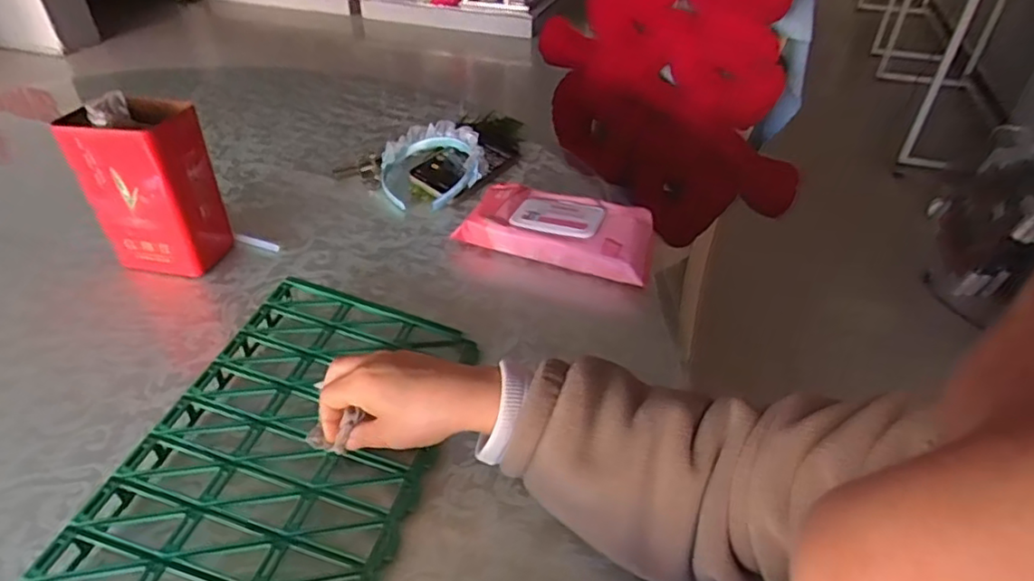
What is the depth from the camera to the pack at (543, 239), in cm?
67.3
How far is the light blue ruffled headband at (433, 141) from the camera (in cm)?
77.1
